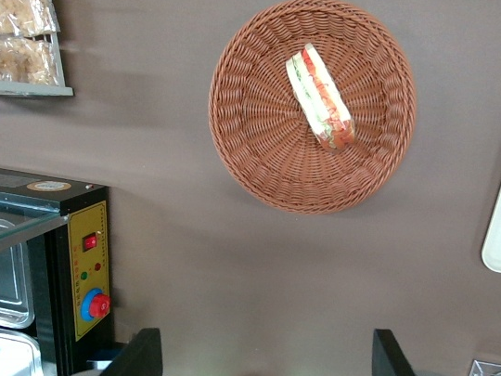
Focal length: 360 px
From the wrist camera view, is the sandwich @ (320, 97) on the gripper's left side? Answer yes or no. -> no
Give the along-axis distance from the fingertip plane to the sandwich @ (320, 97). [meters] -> 0.315m
